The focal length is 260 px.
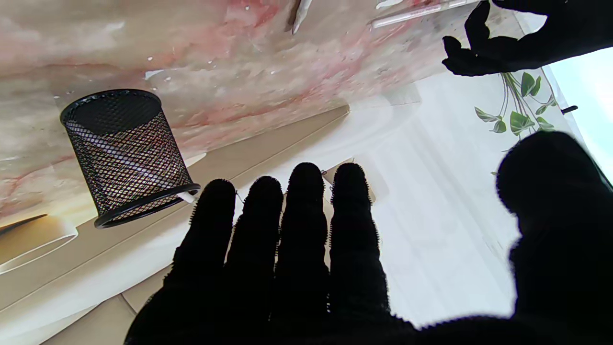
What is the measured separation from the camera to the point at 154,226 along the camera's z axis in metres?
0.46

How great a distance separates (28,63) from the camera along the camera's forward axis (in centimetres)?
15.4

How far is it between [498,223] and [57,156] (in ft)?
3.08

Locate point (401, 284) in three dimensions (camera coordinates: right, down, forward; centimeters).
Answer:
(23.0, 25.2, 57.9)

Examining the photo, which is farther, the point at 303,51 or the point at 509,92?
the point at 509,92

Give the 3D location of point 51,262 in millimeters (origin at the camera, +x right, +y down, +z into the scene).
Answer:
(-384, 142, 401)

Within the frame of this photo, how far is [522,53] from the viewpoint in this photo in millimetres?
296

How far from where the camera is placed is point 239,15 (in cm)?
19.5

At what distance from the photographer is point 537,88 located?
861 mm

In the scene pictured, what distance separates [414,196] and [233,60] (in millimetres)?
566

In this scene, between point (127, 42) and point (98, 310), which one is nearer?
point (127, 42)

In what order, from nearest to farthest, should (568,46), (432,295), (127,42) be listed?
(127,42) < (568,46) < (432,295)

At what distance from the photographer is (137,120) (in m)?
0.24

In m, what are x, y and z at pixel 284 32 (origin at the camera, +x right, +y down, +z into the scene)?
(-0.012, -0.129, 0.242)

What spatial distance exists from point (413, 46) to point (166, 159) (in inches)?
16.37

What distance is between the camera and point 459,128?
0.77 m

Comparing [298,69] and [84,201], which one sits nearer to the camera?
[298,69]

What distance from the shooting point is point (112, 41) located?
16.6cm

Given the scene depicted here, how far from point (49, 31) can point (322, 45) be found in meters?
0.24

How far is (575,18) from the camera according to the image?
0.25 metres

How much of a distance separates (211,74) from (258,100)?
0.413 feet

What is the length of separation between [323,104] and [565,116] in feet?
3.09

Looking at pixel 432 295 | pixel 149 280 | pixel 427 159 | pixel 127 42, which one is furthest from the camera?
pixel 427 159
